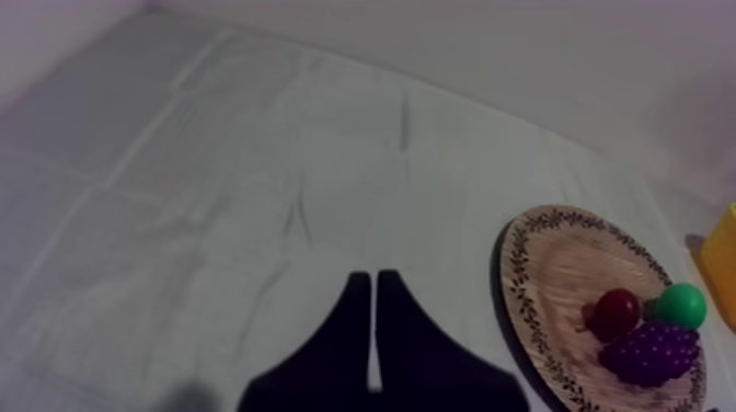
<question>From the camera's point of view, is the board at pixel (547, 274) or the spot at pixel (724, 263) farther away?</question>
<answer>spot at pixel (724, 263)</answer>
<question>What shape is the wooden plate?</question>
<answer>Round and flat</answer>
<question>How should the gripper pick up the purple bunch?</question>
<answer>Close the fingers gently around its sides and lift slowly, so it doesn't knock the items next to it.</answer>
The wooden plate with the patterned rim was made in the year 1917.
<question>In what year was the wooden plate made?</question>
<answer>The wooden plate was made in 1917.</answer>
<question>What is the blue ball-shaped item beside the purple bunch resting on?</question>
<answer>The ball-shaped item there is green, not blue, and it rests on a round wooden plate.</answer>
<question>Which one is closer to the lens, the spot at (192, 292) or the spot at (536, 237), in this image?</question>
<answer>spot at (192, 292)</answer>
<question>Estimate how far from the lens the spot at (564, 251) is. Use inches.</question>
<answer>17.5</answer>
